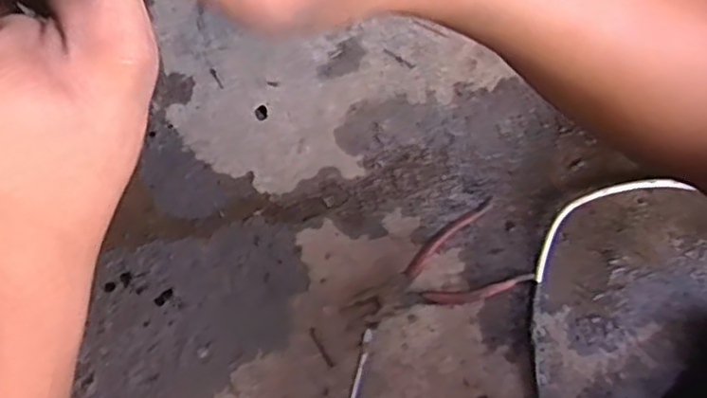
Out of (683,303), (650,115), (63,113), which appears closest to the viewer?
(63,113)

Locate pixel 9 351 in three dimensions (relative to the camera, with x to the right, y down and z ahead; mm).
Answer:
(-90, 40, 179)

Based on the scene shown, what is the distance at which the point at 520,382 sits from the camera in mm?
699

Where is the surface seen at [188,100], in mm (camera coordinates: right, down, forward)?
(-184, -109, 761)

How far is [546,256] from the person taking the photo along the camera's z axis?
0.72 metres

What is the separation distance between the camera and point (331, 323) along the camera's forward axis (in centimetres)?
73.2

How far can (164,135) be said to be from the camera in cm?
74.9

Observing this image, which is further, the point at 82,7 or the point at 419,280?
the point at 419,280

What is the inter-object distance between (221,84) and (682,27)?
22.06 inches

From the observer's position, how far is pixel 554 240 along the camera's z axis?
0.72 meters

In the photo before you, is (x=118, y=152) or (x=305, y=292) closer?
(x=118, y=152)

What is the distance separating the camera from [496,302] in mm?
717

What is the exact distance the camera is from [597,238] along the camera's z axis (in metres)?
0.73

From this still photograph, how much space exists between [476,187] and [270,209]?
22.6cm

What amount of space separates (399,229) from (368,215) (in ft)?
0.12

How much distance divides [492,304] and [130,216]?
1.287 ft

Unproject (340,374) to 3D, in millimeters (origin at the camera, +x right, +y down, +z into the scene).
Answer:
(-13, 185, 720)

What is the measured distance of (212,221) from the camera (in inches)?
29.24

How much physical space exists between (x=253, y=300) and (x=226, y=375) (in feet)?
0.27

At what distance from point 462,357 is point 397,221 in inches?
6.25

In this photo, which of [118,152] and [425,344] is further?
[425,344]

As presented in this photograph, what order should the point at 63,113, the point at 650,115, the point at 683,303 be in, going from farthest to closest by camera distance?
the point at 683,303
the point at 650,115
the point at 63,113

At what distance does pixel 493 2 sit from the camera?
26.2cm
